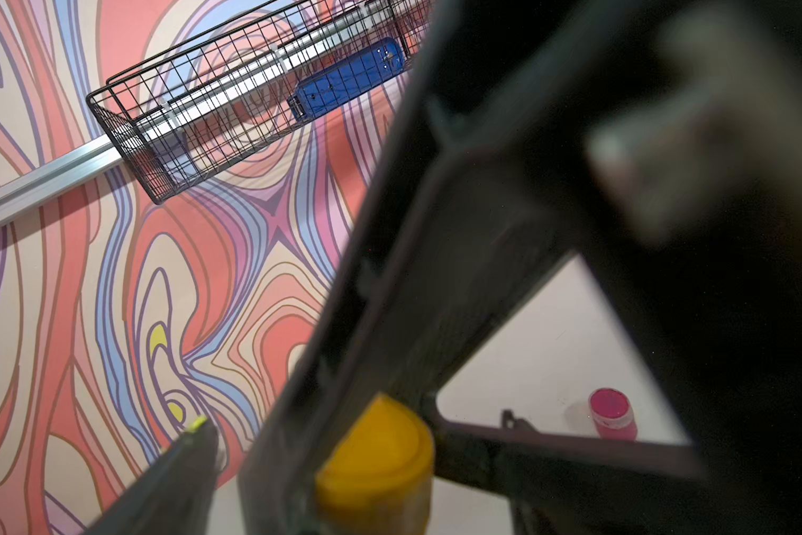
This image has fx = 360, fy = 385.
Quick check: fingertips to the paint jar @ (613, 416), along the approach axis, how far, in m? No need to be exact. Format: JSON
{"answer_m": 0.15}
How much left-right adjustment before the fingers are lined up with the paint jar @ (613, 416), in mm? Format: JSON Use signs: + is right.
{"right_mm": 232}
